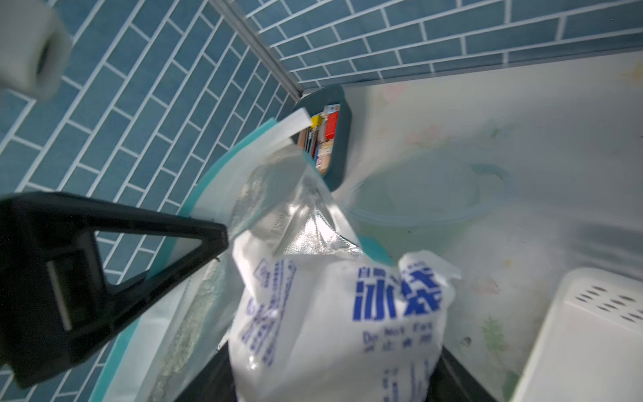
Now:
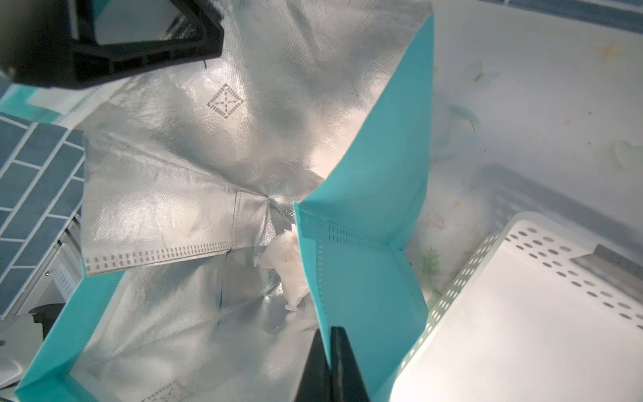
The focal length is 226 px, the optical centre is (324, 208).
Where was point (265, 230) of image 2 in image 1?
hidden
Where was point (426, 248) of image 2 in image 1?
[484, 318]
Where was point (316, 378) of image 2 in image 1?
on the gripper
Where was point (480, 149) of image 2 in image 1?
[517, 200]
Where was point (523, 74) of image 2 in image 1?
[542, 118]
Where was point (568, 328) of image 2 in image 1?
out of view
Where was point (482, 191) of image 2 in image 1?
[533, 244]
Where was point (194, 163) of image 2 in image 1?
hidden
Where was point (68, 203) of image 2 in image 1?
hidden
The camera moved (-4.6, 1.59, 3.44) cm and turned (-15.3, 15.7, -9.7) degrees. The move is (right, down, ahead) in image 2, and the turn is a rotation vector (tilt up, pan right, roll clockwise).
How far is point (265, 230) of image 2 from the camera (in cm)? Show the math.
Same point in image 1: hidden, so can't triangulate
Depth by eye ≈ 32.5 cm
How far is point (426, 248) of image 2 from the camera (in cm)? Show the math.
Same point in image 1: (484, 318)
Lens distortion: small, but non-square pixels can throw off triangulation
Depth by eye ≈ 31.1 cm
